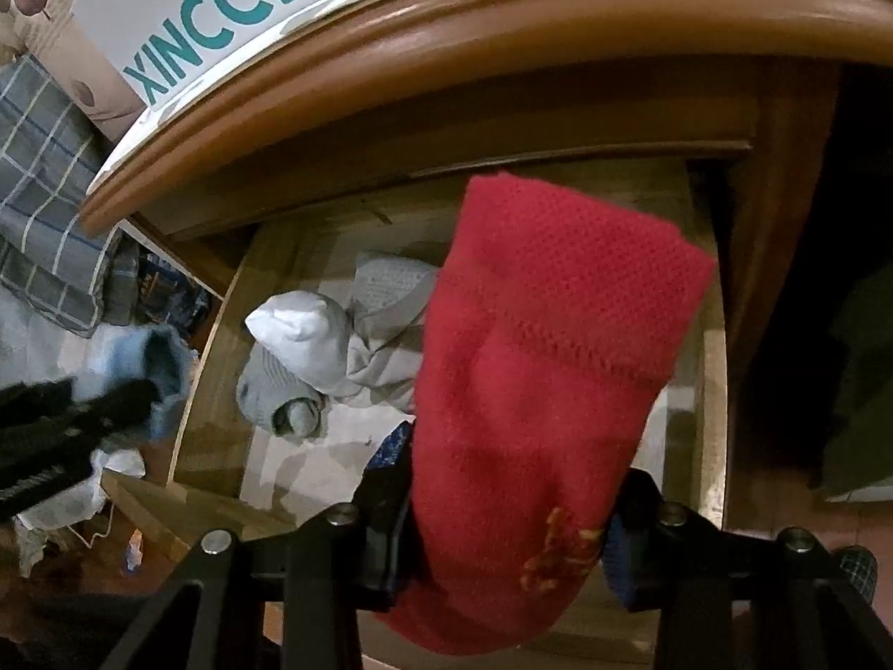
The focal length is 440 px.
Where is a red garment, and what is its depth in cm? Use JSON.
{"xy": [550, 365], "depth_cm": 7.8}
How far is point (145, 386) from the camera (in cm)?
15.9
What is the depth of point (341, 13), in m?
0.093
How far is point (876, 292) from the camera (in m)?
0.221
